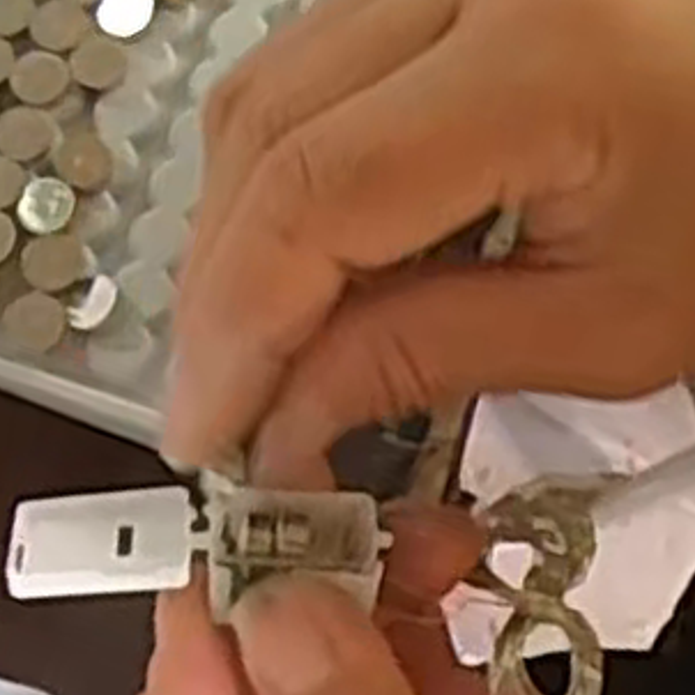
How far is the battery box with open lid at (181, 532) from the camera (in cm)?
23.6
